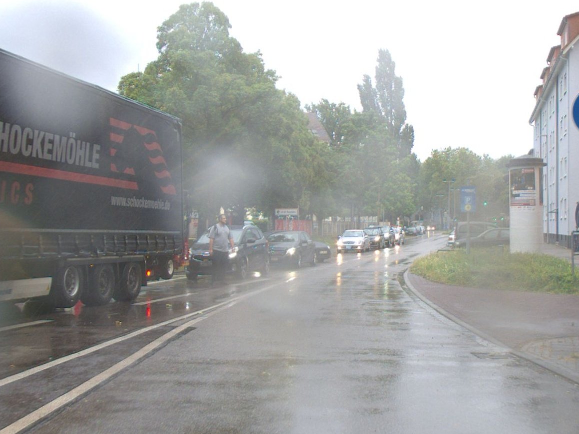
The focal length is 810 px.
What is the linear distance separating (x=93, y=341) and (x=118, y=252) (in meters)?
6.40

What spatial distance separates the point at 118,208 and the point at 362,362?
338 inches

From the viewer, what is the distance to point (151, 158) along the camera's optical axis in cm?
1814

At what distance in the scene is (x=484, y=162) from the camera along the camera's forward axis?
9.74m

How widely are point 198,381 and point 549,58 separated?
5.46m

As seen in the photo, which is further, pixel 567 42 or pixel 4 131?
pixel 4 131

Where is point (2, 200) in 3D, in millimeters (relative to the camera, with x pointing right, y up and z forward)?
(-4287, 235, 12268)

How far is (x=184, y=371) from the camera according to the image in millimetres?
8325

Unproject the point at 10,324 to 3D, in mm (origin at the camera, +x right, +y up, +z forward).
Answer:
(-4171, -1532, 12251)

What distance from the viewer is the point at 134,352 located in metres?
9.48

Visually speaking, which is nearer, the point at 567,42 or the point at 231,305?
the point at 567,42

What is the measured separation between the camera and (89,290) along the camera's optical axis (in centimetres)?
1530

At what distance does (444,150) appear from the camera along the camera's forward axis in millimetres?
9791

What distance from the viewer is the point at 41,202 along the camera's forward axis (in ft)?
42.9

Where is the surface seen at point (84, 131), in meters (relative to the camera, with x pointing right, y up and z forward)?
(-3.72, 1.47, 14.83)

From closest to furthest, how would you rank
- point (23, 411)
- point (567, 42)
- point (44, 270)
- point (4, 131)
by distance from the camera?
point (23, 411), point (567, 42), point (4, 131), point (44, 270)

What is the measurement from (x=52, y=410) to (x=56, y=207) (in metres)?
7.95

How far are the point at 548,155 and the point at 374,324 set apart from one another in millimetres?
4427

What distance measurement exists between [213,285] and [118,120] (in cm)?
858

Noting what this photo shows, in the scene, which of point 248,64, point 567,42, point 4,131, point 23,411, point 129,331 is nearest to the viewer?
point 23,411

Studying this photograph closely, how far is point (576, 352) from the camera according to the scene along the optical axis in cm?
972

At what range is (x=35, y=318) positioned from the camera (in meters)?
13.6

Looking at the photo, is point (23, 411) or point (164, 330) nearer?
point (23, 411)
